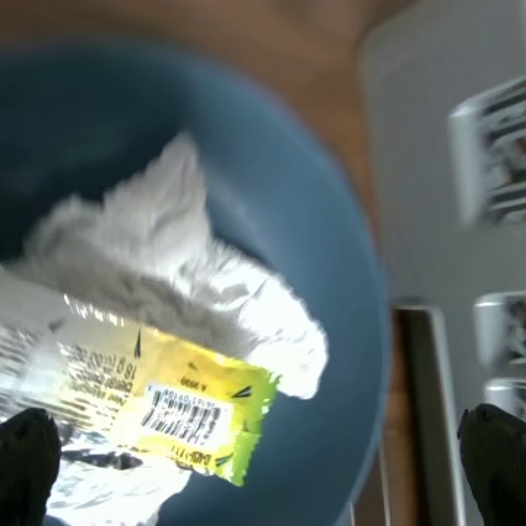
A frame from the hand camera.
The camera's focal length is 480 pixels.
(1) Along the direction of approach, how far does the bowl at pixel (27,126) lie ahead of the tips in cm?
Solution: 9.1 centimetres
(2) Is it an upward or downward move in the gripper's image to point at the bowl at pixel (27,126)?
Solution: up
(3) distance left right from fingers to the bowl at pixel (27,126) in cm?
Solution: left: 7.6 centimetres
